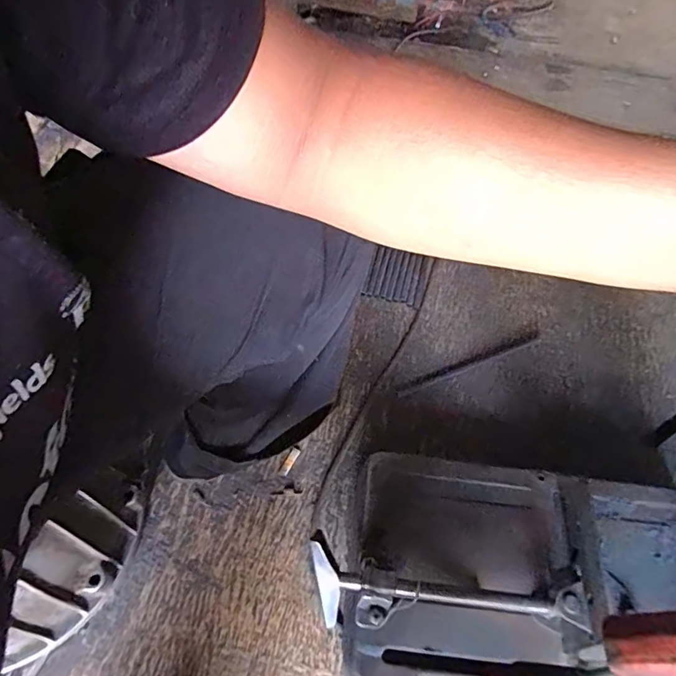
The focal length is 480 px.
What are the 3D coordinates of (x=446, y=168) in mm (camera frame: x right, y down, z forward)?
(52, -82, 230)

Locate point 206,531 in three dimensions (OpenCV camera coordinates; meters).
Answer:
(-0.170, 0.249, 0.617)

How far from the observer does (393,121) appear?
0.776 feet

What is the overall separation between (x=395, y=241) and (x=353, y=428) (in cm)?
46.5

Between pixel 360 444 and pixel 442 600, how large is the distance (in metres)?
0.238

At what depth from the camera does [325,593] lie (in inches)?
19.44

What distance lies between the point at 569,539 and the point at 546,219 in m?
0.477

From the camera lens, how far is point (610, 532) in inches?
22.74

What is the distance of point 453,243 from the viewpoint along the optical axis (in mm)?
256

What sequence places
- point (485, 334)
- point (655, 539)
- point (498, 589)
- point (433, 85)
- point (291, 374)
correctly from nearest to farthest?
point (433, 85) → point (291, 374) → point (498, 589) → point (655, 539) → point (485, 334)

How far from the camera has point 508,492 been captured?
598 mm

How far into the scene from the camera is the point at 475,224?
239 mm

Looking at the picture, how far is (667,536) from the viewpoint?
1.893 ft

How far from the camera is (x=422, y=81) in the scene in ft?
0.780

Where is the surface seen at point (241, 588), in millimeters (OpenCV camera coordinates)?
(-117, 304, 580)

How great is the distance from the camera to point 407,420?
728 mm

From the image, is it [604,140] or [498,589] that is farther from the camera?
[498,589]

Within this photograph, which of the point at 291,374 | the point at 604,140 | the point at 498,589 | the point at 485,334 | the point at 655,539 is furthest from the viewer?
the point at 485,334

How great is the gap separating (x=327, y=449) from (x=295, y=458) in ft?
0.152

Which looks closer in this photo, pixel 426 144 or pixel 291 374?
pixel 426 144

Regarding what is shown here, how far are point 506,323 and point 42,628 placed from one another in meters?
0.763

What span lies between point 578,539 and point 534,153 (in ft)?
1.639
